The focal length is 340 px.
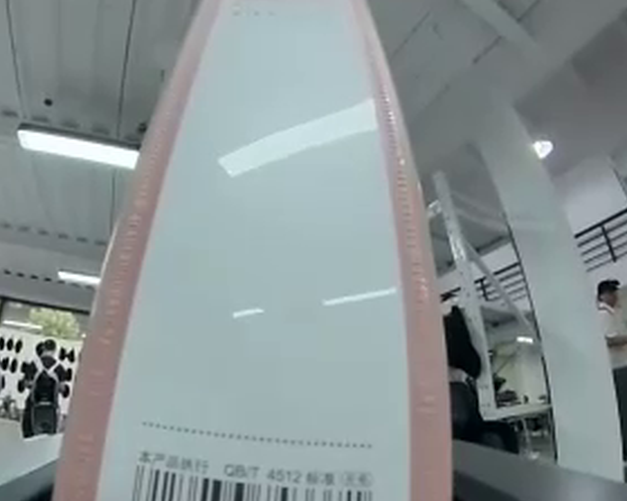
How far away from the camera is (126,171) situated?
2508mm

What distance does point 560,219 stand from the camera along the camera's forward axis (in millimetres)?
1477

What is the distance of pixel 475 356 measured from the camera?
3.671 ft

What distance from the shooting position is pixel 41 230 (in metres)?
3.107

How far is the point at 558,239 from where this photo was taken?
1.434 meters

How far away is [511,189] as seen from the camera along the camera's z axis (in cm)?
165.0

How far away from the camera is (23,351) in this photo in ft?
12.890

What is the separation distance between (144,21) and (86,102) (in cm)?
75.8

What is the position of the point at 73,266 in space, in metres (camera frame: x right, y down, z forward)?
(-3.079, 0.199, 3.689)

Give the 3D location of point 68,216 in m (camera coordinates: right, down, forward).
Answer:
(-2.536, -0.371, 2.963)

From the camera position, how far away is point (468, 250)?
1.324 metres

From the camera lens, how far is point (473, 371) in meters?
1.106

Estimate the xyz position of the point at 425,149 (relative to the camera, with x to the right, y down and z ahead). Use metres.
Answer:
(0.764, -0.671, 2.248)

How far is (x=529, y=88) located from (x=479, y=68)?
12.66 inches

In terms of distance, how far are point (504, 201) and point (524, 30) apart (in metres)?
0.909
